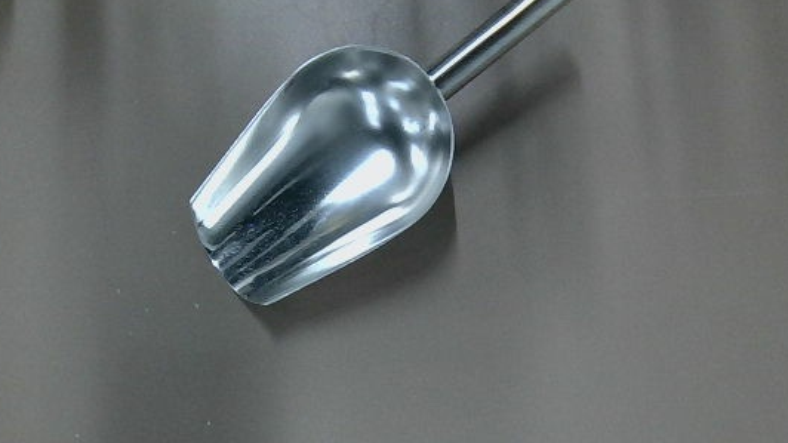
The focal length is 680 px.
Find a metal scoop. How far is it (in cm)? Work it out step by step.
Position in the image: (339, 162)
Opposite edges: (336, 49), (449, 162)
Size in the image = √((449 - 336)² + (162 - 49)²) = 160 px
True size ≈ 7.9 cm
Distance from the camera = focal length · true size / size in the image = 680 · 7.9 / 160 = 33.6 cm
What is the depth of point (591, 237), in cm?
36.6
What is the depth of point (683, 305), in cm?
36.1
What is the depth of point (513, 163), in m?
0.371
